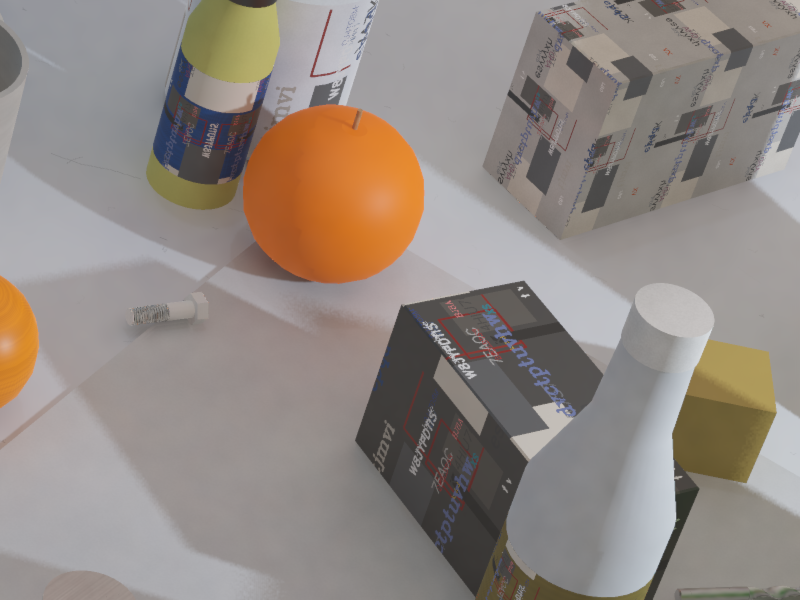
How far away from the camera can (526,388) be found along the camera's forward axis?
59.02 inches

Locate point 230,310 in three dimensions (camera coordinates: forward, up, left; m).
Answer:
(1.617, -0.005, 0.075)

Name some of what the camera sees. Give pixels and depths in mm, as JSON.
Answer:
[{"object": "bolt", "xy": [171, 311], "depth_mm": 1591}, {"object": "bottle", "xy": [607, 469], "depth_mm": 1331}]

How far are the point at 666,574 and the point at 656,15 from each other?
0.30m

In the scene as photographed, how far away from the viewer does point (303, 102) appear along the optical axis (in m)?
1.69

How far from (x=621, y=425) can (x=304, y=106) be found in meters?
0.41

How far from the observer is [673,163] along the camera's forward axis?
1.75m

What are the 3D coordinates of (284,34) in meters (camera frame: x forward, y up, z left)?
(1.659, 0.121, 0.053)

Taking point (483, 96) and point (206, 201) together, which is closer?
point (206, 201)

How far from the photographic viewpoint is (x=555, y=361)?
151.8 centimetres

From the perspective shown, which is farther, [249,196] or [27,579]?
[249,196]

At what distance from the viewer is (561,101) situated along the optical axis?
170.0 cm

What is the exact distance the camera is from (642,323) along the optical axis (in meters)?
1.30

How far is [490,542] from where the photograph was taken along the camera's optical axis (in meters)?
1.50

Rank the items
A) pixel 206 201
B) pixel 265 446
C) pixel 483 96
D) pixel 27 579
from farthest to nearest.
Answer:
pixel 483 96, pixel 206 201, pixel 265 446, pixel 27 579

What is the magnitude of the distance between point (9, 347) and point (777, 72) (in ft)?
1.49

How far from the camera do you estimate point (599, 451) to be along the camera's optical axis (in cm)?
133.1

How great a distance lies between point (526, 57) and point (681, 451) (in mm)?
219
